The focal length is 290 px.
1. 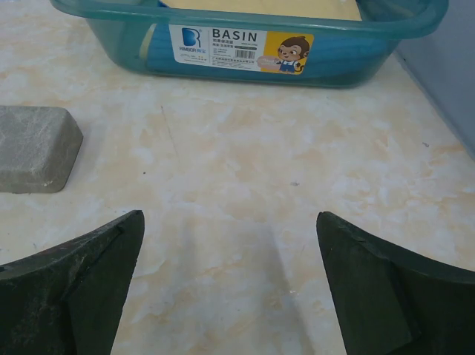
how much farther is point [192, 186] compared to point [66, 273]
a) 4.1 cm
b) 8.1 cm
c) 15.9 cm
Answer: c
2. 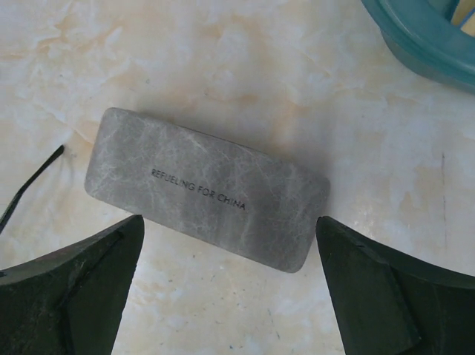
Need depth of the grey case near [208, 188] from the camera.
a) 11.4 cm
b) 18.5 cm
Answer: b
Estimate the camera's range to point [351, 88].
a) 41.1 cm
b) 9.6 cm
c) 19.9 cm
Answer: c
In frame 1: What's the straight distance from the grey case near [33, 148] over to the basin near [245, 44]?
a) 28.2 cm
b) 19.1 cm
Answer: b
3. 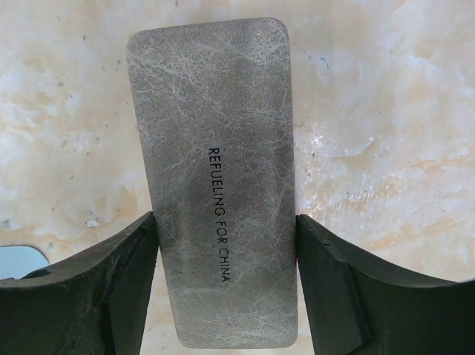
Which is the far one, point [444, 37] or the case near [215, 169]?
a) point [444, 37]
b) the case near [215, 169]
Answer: a
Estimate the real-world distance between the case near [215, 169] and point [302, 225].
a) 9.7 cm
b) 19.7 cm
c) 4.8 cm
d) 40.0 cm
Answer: c
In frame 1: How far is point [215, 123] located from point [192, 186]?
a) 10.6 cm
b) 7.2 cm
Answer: b
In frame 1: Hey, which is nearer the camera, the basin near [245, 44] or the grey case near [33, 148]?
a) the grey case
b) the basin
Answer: a
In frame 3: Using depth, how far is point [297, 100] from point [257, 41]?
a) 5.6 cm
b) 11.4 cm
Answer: a
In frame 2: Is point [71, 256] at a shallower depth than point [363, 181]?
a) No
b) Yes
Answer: b
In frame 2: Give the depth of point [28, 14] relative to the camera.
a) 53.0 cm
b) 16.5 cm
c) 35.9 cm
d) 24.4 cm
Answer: d
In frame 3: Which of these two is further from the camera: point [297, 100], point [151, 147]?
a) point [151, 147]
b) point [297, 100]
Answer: b
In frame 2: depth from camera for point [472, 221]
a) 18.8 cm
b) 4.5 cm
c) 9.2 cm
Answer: a
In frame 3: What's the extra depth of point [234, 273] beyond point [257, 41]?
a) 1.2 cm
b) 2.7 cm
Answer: b
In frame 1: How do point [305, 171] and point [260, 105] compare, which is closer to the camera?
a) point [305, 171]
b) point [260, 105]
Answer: a
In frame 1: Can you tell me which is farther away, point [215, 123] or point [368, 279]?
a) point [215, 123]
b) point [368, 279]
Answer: a
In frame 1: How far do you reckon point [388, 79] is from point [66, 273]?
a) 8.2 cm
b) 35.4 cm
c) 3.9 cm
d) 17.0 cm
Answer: b
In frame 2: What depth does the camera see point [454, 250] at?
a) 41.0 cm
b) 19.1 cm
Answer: b
